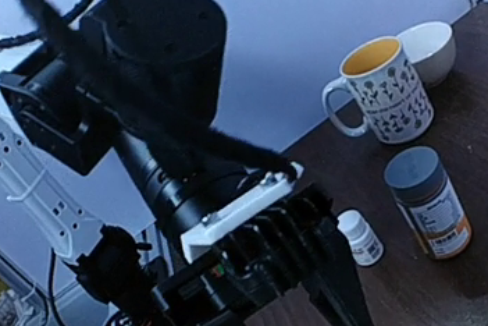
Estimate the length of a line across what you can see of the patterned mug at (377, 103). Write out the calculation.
Actual span ≈ 13.4 cm
Edges: (350, 53), (398, 142)
Apparent span = √((398 − 350)² + (142 − 53)²) = 101 px
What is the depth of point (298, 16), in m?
0.768
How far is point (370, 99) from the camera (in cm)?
57.8
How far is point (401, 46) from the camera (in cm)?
56.6
